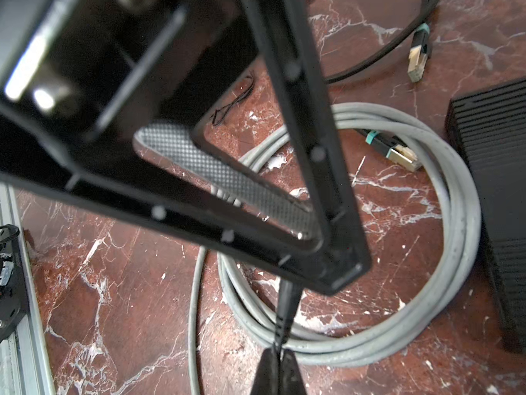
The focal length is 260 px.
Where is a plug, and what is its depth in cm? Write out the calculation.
Location: (419, 55)
Endpoints: (413, 82), (426, 23)
Size in the image = √((426 - 413)² + (82 - 23)²) = 60 px
Real size ≈ 4.6 cm
Depth = focal length × real size / size in the image = 260 × 4.6 / 60 = 19.9 cm
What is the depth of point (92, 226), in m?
0.36
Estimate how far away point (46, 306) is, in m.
0.35
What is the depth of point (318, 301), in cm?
19.3
